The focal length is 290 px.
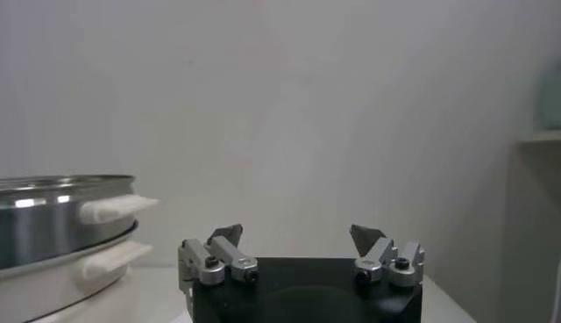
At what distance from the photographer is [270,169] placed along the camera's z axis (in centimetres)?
64.0

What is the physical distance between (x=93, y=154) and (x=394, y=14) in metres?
0.746

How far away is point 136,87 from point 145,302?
45.4 cm

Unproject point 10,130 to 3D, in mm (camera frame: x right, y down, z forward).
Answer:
(-649, -77, 678)

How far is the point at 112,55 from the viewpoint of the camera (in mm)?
654

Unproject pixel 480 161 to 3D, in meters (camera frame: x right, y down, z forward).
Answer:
(0.427, -0.002, 0.618)

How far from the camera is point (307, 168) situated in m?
0.636

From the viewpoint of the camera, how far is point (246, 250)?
0.647 metres

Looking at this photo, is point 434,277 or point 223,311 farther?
point 434,277

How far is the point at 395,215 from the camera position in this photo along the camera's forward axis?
63.0cm

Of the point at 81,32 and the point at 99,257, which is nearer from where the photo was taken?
the point at 99,257

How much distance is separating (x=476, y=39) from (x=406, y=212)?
1.302ft

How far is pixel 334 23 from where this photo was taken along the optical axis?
2.024 feet

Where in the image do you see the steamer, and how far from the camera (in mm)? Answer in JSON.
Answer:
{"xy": [60, 237], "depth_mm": 297}

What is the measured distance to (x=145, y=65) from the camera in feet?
2.130

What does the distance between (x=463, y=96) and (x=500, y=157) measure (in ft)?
0.508

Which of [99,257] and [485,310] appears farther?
[485,310]

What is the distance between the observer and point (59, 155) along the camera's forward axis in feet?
2.201
